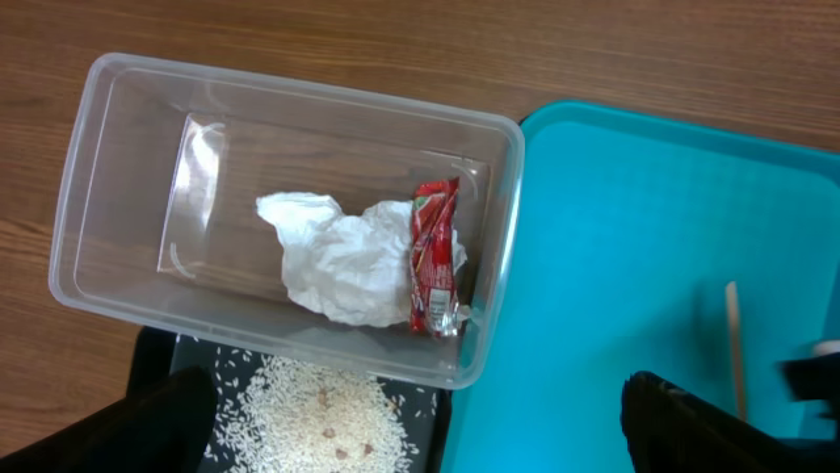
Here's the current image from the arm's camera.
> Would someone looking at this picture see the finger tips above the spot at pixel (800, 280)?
no
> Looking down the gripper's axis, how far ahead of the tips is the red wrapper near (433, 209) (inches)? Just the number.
10.1
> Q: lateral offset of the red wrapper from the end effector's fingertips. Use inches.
right 0.4
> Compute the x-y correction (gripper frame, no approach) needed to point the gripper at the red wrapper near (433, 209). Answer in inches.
right 0.4, down 2.5
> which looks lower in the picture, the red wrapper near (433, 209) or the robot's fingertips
the robot's fingertips
